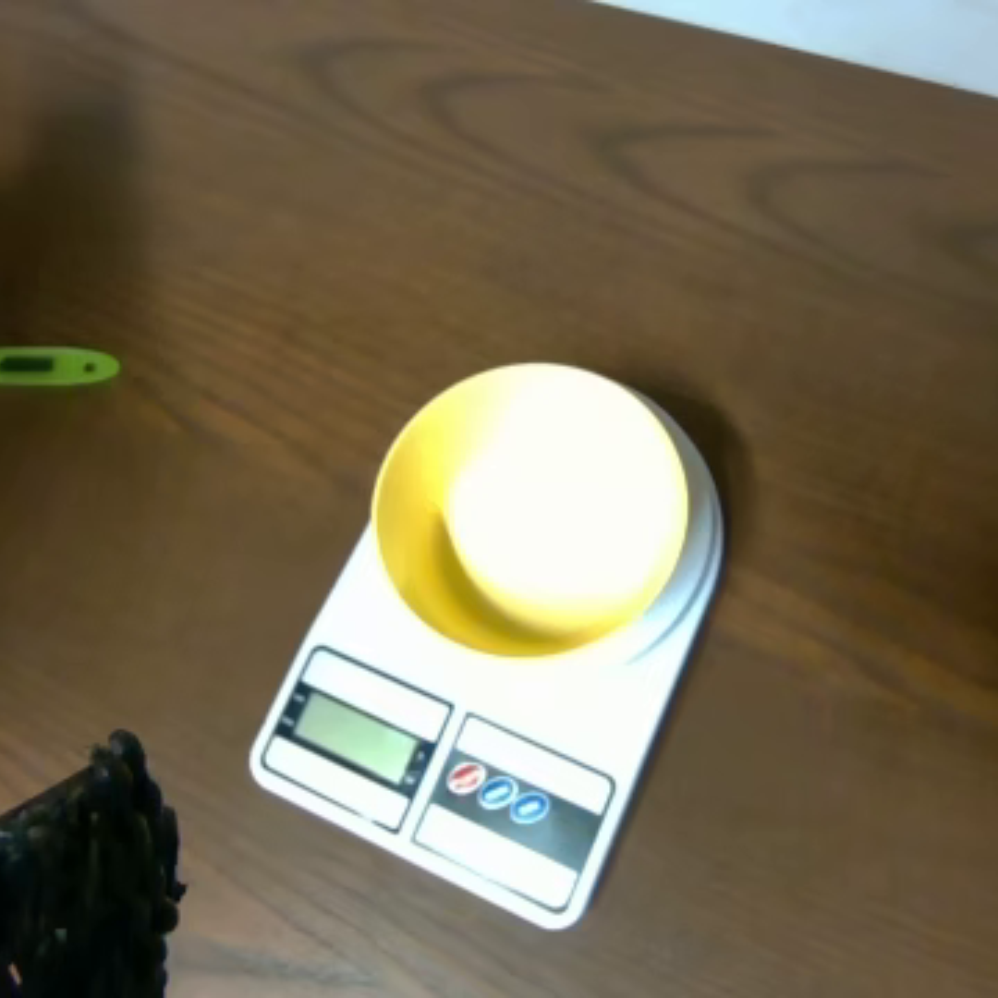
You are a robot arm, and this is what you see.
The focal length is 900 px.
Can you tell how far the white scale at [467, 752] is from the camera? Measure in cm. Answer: Maybe 36.4 cm.
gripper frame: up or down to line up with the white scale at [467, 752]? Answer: To aim directly at the white scale at [467, 752], the end effector must shift, in its own frame, down.
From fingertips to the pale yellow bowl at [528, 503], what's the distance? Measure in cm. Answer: The pale yellow bowl at [528, 503] is 28.7 cm away.
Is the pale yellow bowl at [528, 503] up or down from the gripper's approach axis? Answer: In the gripper's frame, the vertical direction toward the pale yellow bowl at [528, 503] is down.
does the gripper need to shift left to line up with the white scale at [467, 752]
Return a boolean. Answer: True
